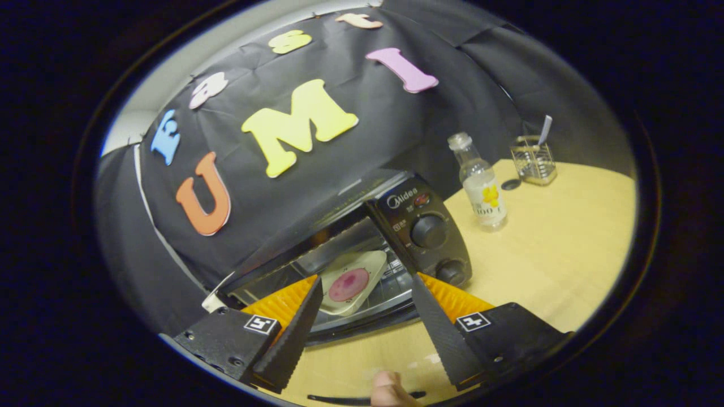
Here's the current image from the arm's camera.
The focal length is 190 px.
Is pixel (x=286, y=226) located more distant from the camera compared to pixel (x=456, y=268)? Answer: yes
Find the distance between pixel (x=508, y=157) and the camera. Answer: Looks like 555 mm.
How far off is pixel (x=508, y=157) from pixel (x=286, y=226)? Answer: It's about 922 mm.
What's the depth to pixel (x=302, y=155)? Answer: Depth: 545 mm.
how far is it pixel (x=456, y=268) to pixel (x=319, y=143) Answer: They're about 539 mm apart.
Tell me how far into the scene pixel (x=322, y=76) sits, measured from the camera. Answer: It's about 492 mm away.
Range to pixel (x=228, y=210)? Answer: Roughly 544 mm.
